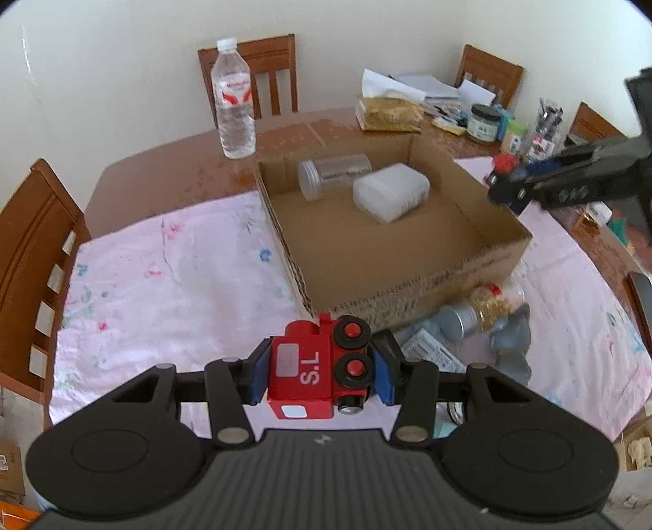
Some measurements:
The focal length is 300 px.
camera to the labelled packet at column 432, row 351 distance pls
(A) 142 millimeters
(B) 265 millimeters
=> (B)
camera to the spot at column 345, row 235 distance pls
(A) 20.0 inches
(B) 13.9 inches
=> (B)
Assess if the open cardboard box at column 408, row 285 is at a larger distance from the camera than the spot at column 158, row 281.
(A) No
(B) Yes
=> (A)
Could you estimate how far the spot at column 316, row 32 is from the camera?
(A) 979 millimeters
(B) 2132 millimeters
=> (A)
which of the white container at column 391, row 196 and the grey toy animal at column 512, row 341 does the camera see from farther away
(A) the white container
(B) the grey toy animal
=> (A)
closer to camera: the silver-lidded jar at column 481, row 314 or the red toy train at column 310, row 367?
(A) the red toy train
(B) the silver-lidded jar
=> (A)
